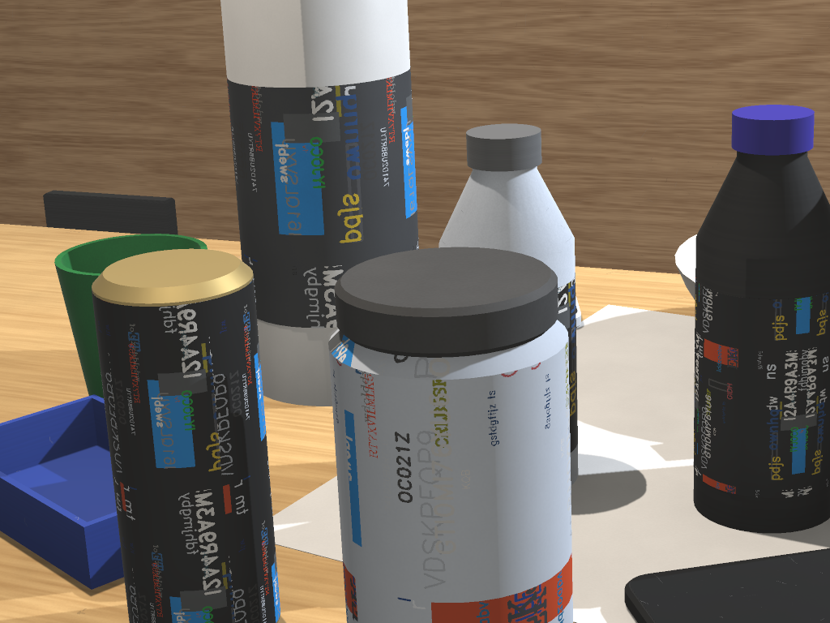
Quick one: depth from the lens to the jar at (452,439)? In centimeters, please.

46.0 centimetres

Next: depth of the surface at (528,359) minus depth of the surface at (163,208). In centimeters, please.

-248.9 centimetres

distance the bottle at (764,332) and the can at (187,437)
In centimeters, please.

22.0 centimetres

